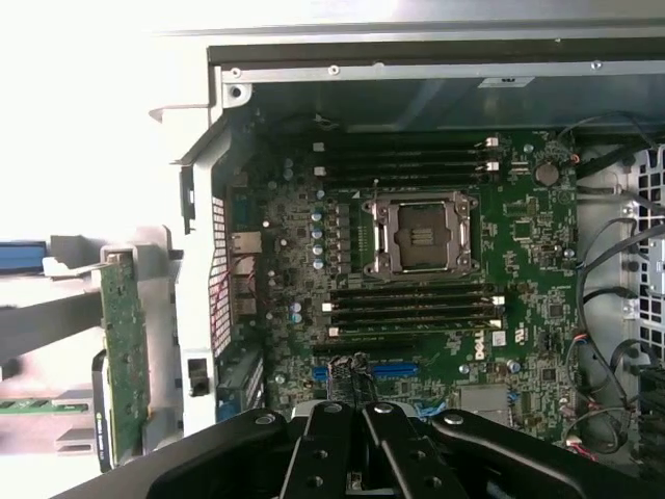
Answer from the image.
Estimate the extra distance from the camera to point (49, 297) compared with point (191, 464). Use centimeters. Tell me briefly. 28.4 centimeters more distance.
If you measured from the camera, how much farther would point (615, 322) be than point (425, 33)? Use centimeters. Answer in a sentence. Point (615, 322) is farther by 11.9 centimeters.
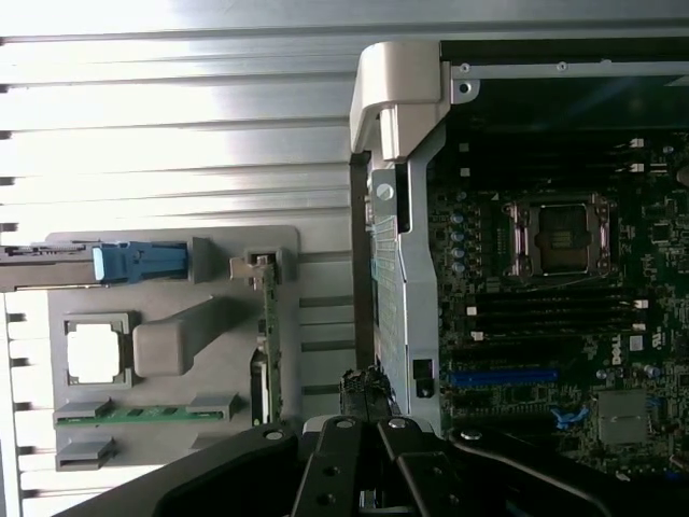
Estimate the extra distance from the camera to point (564, 158) compared with point (180, 491). Use centimeters. Tell me briefly. 28.2 centimeters more distance.
